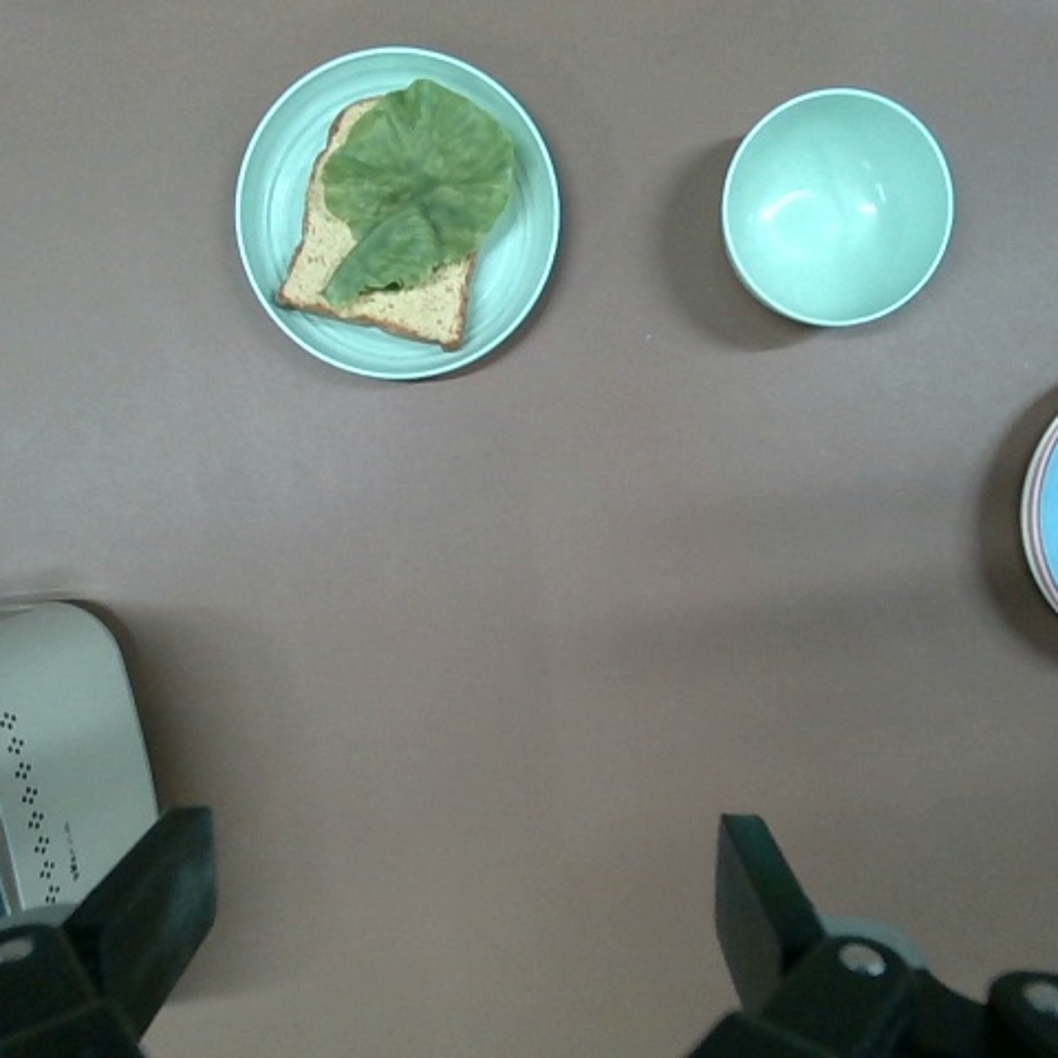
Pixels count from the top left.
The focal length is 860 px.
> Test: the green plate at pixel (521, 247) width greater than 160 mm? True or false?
true
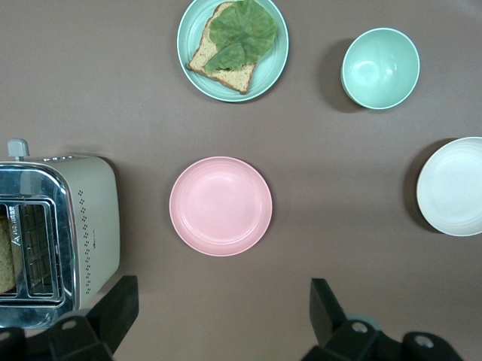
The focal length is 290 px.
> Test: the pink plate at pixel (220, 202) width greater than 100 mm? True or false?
true
